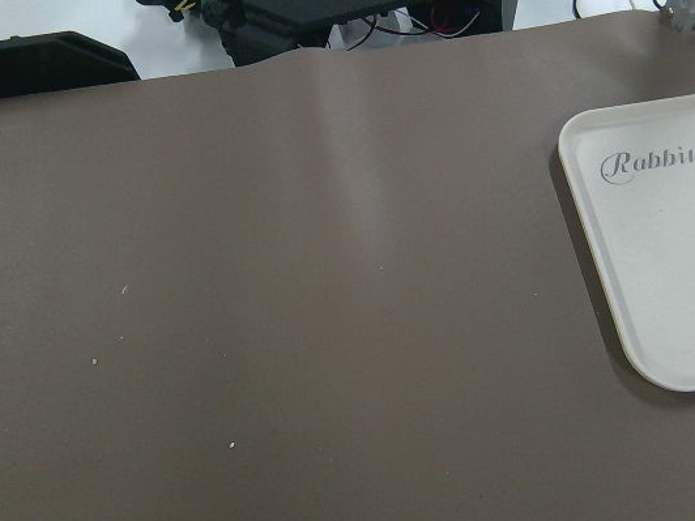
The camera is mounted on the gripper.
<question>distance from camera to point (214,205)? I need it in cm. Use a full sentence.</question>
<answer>The estimated depth of point (214,205) from the camera is 47.8 cm.</answer>
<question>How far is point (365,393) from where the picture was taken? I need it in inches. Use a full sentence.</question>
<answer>From where the picture was taken, point (365,393) is about 15.9 in away.</answer>
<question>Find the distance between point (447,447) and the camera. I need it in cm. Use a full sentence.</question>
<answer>The range from the camera to point (447,447) is 38.6 cm.</answer>
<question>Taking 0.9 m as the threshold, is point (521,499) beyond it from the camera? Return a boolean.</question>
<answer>False</answer>
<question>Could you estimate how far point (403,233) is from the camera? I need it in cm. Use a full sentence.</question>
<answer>The distance from the camera to point (403,233) is 45.2 cm.</answer>
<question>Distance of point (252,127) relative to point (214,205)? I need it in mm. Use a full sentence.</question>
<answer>The segment joining point (214,205) and point (252,127) has a length of 78 mm.</answer>
